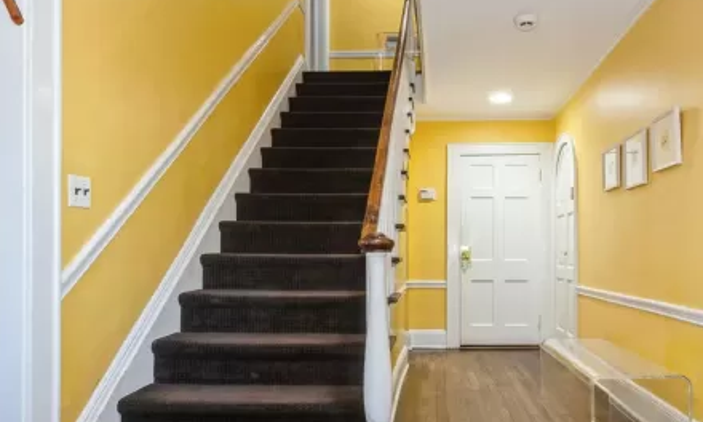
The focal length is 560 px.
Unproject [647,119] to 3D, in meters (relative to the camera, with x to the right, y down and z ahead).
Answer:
(1.67, -0.52, 2.99)

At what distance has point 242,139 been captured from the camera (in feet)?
12.4

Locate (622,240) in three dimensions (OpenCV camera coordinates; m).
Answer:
(1.75, 0.19, 3.39)

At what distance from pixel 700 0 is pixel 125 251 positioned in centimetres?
275

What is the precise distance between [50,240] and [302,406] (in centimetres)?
104

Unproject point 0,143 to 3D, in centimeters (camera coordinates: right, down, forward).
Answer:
(-107, -20, 194)

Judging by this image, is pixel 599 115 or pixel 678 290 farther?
pixel 599 115

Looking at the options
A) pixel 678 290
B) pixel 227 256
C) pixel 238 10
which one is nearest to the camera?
pixel 678 290

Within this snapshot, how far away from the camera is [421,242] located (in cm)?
564

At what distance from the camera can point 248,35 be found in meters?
3.96

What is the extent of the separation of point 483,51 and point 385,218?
1774 mm

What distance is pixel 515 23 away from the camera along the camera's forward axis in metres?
3.31

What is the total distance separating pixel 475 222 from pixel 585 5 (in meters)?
2.82

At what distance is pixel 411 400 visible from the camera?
3586mm

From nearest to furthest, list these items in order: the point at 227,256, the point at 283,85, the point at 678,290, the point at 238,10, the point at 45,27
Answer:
the point at 45,27, the point at 678,290, the point at 227,256, the point at 238,10, the point at 283,85

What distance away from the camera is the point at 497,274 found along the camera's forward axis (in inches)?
215

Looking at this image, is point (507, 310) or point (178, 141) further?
point (507, 310)

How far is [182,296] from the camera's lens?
2.82 m

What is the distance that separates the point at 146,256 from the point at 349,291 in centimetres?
94

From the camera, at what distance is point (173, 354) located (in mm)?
2558

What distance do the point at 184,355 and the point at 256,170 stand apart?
150cm

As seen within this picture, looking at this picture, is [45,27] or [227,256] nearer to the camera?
[45,27]

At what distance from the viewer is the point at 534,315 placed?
5.36 meters
